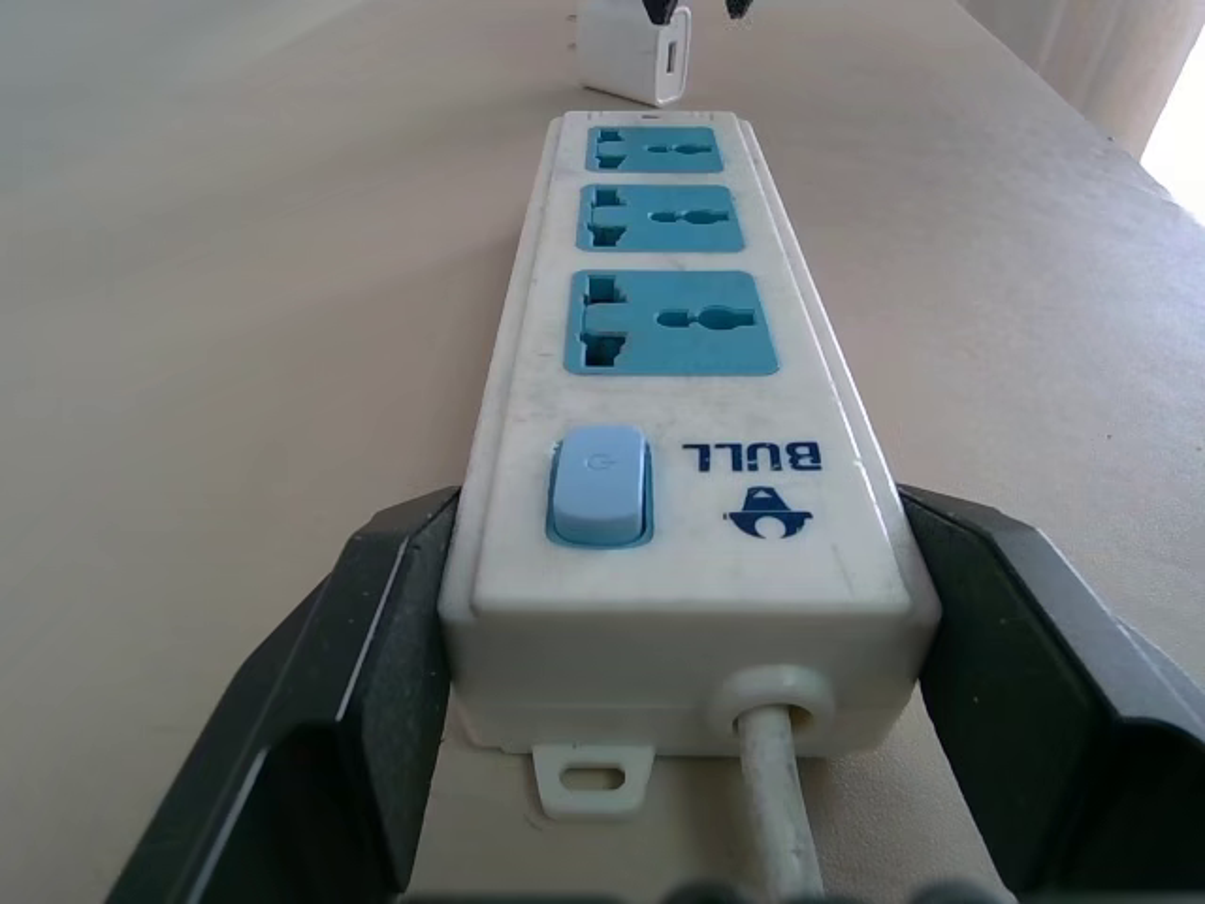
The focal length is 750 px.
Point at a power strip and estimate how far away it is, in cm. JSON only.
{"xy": [684, 547], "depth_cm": 8.6}
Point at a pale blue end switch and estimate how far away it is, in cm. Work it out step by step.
Location: (599, 479)
Edge pixels: (552, 486), (646, 486)
Apparent size = 646 - 552 = 94 px
True size ~ 1.1 cm
Distance from the camera = focal length * true size / apparent size = 750 * 1.1 / 94 = 8.8 cm
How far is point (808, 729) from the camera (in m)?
0.090
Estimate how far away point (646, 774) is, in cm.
9.7
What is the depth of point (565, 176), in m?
0.173
